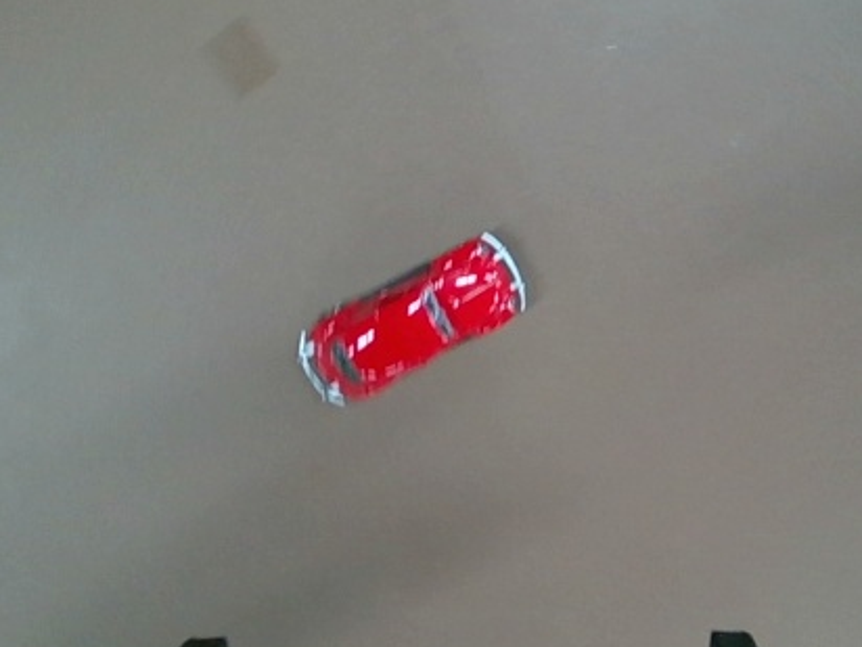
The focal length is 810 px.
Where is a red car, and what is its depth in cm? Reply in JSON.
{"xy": [457, 298], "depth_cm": 39.7}
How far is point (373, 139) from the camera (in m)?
0.395
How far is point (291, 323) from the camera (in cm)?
41.5
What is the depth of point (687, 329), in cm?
43.0
